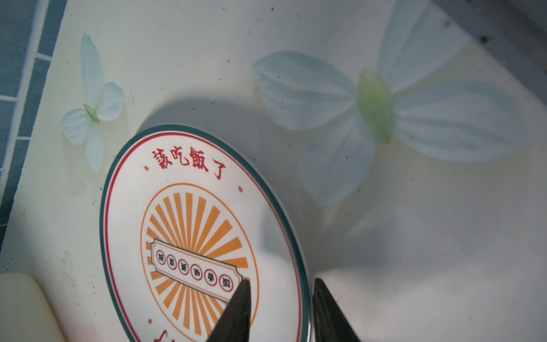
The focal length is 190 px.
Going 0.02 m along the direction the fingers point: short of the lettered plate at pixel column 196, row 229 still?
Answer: Yes.
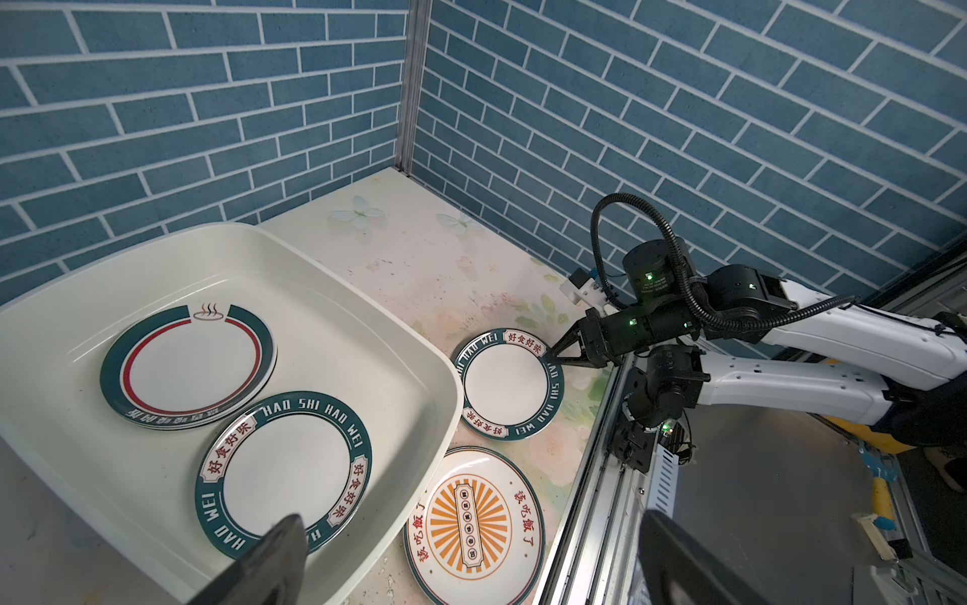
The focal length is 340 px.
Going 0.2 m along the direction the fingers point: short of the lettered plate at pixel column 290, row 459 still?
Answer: Yes.
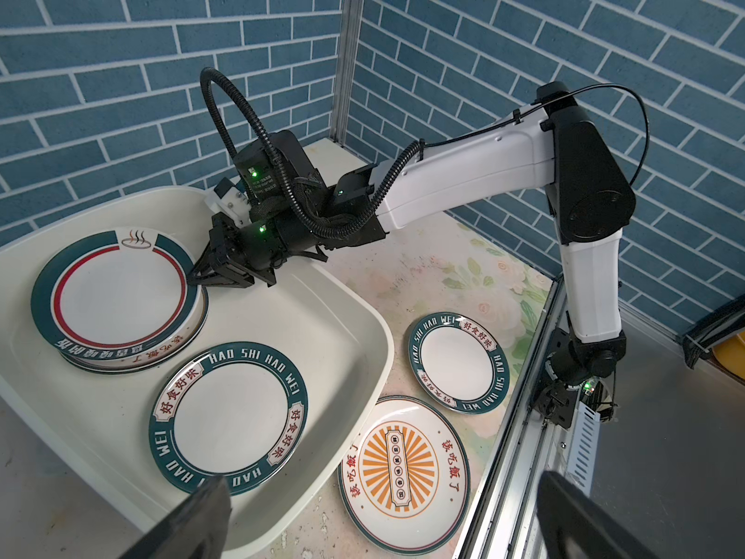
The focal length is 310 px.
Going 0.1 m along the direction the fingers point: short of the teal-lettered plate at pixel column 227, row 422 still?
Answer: Yes.
